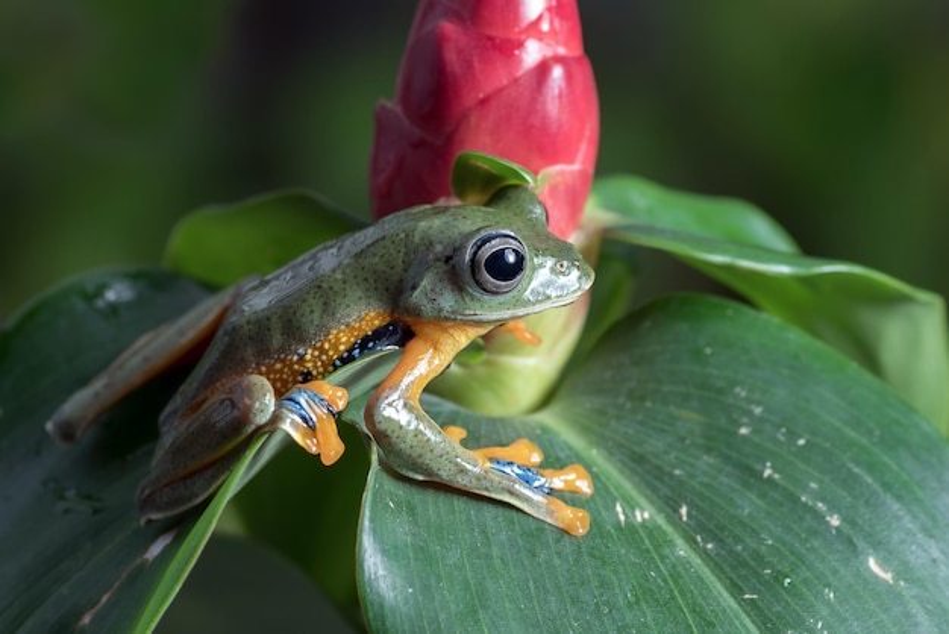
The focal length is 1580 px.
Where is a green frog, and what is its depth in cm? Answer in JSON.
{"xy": [352, 322], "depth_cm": 18.9}
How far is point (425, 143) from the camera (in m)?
0.196
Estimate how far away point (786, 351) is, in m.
0.202
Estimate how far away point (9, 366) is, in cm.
21.8
